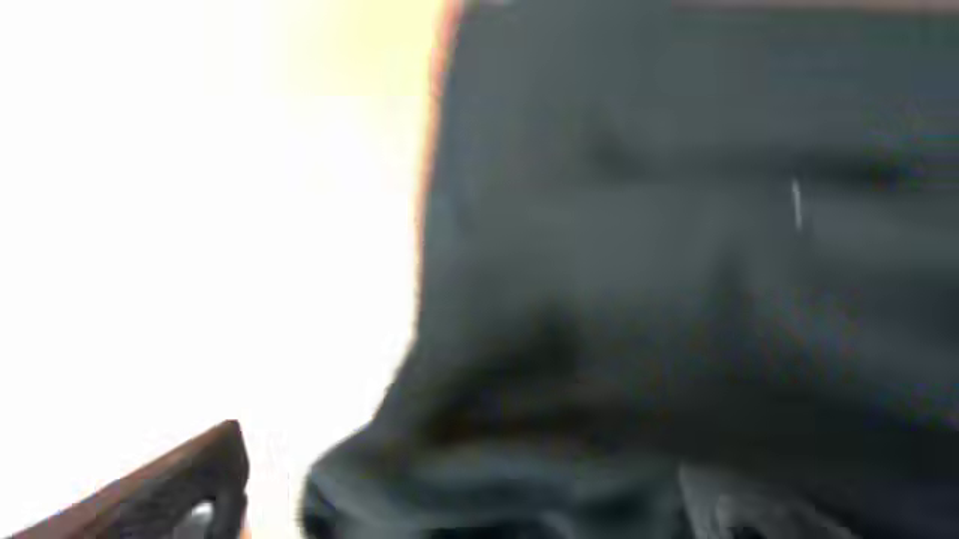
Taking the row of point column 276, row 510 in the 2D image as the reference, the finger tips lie above it.
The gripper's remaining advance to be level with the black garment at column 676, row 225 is 6.2 cm.
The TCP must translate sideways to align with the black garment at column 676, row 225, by 5.8 cm to the right.
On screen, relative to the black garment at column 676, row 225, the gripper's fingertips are lower.
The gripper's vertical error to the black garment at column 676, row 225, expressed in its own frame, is 2.4 cm up.
